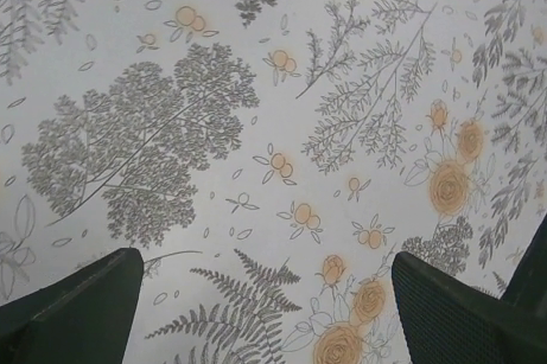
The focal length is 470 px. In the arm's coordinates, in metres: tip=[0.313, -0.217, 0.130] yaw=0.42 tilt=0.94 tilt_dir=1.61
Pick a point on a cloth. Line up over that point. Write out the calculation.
Cloth: at (272, 102)
Where the gripper would land: (168, 231)
Gap right in the picture ≈ 0.062 m
Gap up in the picture ≈ 0.074 m
Picture right, in the arm's axes = (cos(yaw), sin(yaw)) = (cos(0.42), sin(0.42)) = (0.913, 0.408)
Picture up, in the arm's axes = (-sin(yaw), cos(yaw)) = (-0.408, 0.913)
Move = gap right × picture right + gap up × picture up = 0.062 × (0.913, 0.408) + 0.074 × (-0.408, 0.913) = (0.026, 0.093) m
New position = tip + move = (0.313, -0.217) + (0.026, 0.093) = (0.339, -0.124) m
Distance to move = √(0.026² + 0.093²) = 0.097 m
Lined up before the move (within 0.02 m)? 0.097 ≥ 0.02, so no
